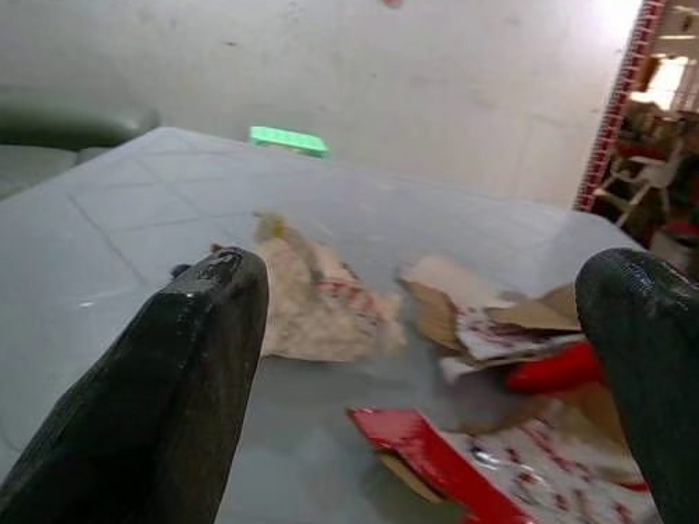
From the viewpoint of this photo, the spot at (432, 330) is 40.1 cm away.
Out of the spot at (224, 431) and the spot at (456, 366), closest to the camera is the spot at (224, 431).
Of the spot at (3, 428) and the spot at (193, 338), the one in front from the camera's view is the spot at (193, 338).
In camera coordinates, the spot at (7, 488) has a depth of 6.6 cm.
By my estimate, the spot at (694, 318) is 7.0 cm from the camera.
The distance of the spot at (3, 428) from the spot at (7, 488) is about 22.7 cm.
